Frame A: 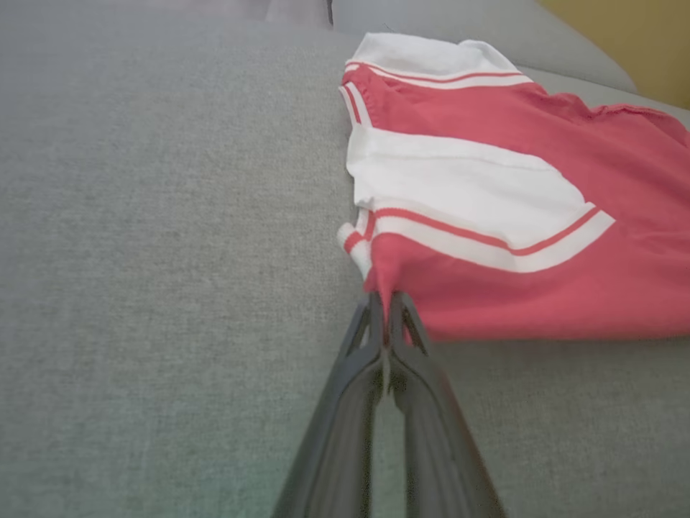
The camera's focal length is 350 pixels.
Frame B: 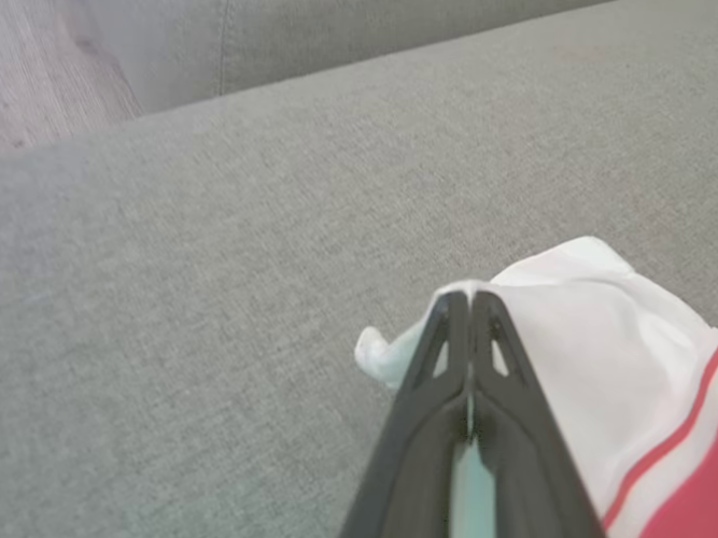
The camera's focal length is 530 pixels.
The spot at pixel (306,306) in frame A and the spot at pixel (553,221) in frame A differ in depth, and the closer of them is the spot at pixel (306,306) in frame A.
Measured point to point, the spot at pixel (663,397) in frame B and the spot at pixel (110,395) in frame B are 17.4 cm apart.
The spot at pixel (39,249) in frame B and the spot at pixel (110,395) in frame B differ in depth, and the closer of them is the spot at pixel (110,395) in frame B.
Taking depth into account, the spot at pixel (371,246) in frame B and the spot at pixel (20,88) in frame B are 73.8 cm apart.
